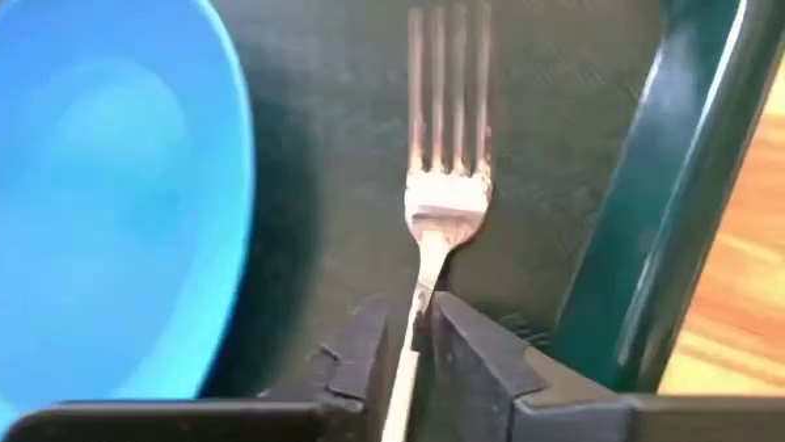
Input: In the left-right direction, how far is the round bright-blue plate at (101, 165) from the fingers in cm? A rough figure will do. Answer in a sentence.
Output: With respect to the gripper tips, the lateral displacement of the round bright-blue plate is 14 cm to the left.
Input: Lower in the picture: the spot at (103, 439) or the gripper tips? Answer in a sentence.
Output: In the picture, the spot at (103, 439) appears lower than the gripper tips.
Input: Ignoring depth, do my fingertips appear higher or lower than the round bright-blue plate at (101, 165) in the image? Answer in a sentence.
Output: In the image, the fingertips appear lower than the round bright-blue plate at (101, 165).
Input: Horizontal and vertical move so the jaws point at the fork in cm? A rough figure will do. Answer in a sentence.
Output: For the TCP to aim directly at the fork, the required in-plane correction is 1 cm to the right and 2 cm up.
